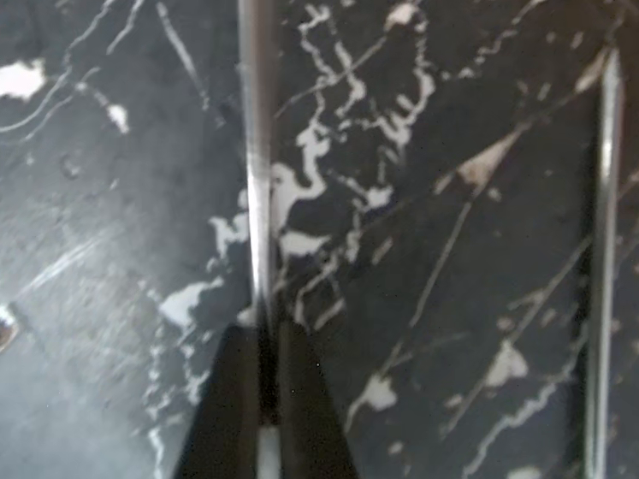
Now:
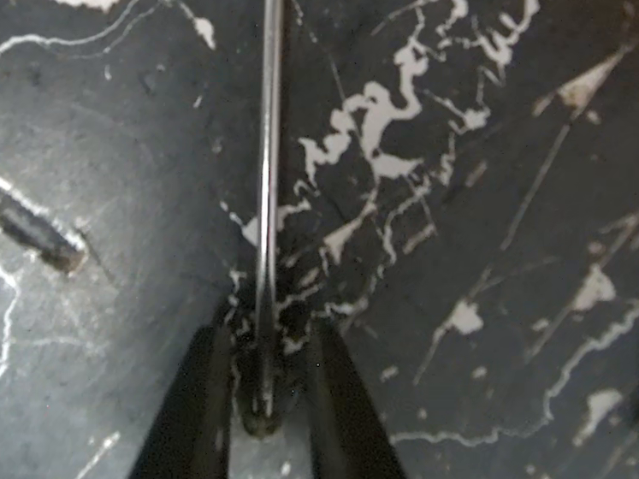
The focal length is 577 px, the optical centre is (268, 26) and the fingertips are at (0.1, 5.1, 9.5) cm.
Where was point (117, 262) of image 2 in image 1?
[44, 336]
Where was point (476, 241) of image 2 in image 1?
[386, 317]
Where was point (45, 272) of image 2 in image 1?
out of view
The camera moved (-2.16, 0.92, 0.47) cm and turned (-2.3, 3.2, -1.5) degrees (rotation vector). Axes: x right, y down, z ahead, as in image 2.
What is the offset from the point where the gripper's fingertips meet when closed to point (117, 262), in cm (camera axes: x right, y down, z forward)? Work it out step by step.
In image 1: (44, 336)
Lens distortion: small
Without the rotation = (44, 336) rotated by (2.3, -3.2, 1.5) degrees = (3, 307)
Shift in x = 3 - 117 = -114 px
Pixels from centre = 3 - 268 = -265 px
Depth = (focal length · move right - pixels from centre · move ahead) / shift = (577 · (-2.16) - (-265) · 0.47) / (-114) = (-1246.32 - (-124.55)) / (-114) = -1121.77 / (-114) = 9.8 cm
Right of the camera ≈ -2.6 cm
Down from the camera ≈ 3.7 cm
From the fingertips = (right, down, depth) - fingertips = (-2.6, 3.7, 9.8) - (0.1, 5.1, 9.5) = (-2.7, -1.4, 0.3) cm
Between the fingers? maybe
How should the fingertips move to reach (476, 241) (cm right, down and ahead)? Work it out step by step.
In image 1: (386, 317)
Lens distortion: small
Without the rotation = (386, 317) rotated by (2.3, -3.2, 1.5) degrees = (344, 288)
Shift in x = 344 - 476 = -132 px
Pixels from centre = 344 - 268 = 76 px
Depth = (focal length · move right - pixels from centre · move ahead) / shift = (577 · (-2.16) - 76 · 0.47) / (-132) = (-1246.32 - 35.72) / (-132) = -1282.04 / (-132) = 9.7 cm
Right of the camera ≈ 3.5 cm
Down from the camera ≈ 3.4 cm
From the fingertips = (right, down, depth) - fingertips = (3.5, 3.4, 9.7) - (0.1, 5.1, 9.5) = (3.4, -1.7, 0.2) cm
Between the fingers? maybe
